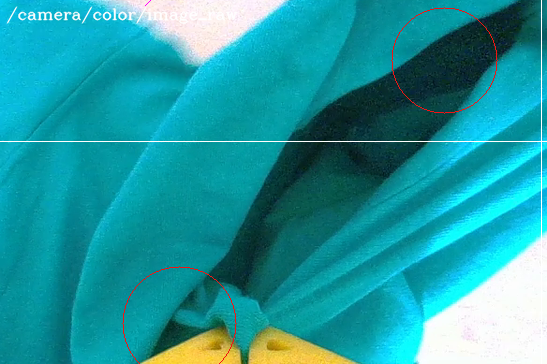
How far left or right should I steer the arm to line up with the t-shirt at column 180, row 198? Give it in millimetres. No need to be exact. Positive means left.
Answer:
17
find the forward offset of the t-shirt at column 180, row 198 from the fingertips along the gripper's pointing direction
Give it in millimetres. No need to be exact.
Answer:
24
